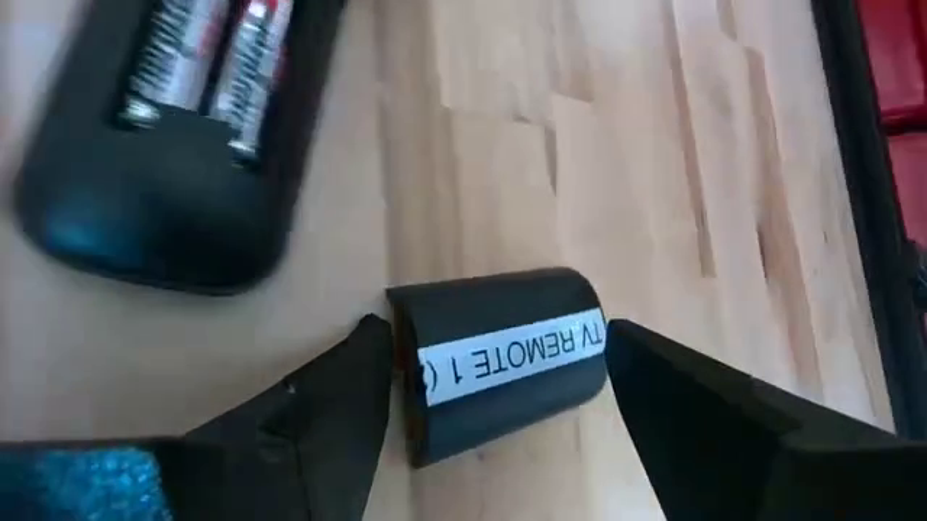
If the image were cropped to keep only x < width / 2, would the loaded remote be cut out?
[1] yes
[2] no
2
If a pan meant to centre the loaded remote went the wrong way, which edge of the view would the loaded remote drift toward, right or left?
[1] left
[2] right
1
